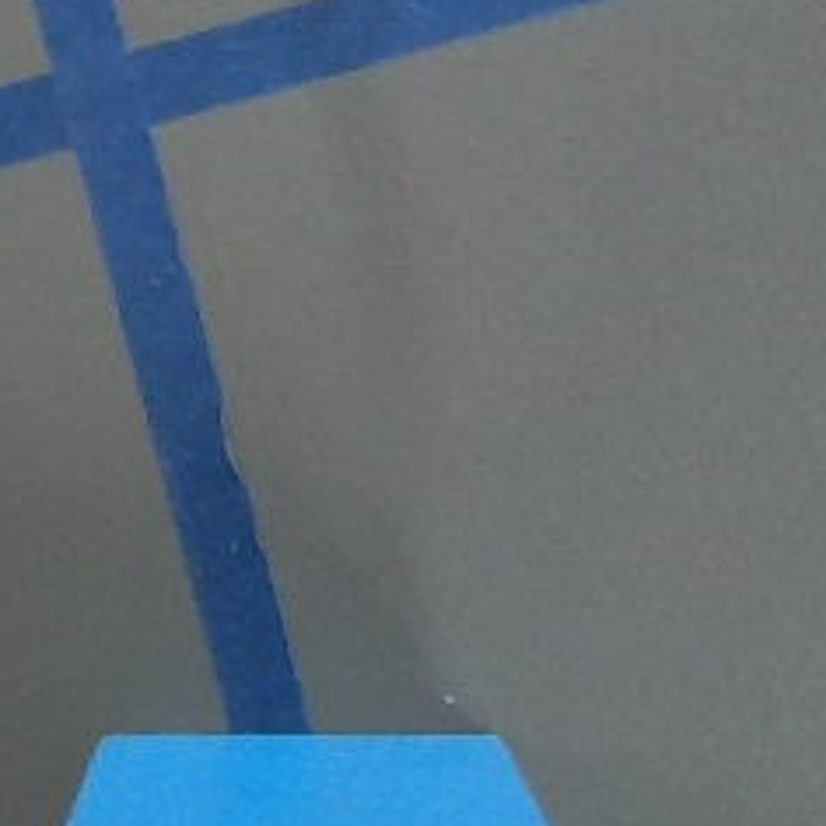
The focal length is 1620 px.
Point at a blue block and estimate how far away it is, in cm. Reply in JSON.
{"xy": [183, 813], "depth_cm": 17.3}
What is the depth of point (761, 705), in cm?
20.2
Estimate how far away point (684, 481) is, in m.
0.203
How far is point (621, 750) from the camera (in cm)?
20.3
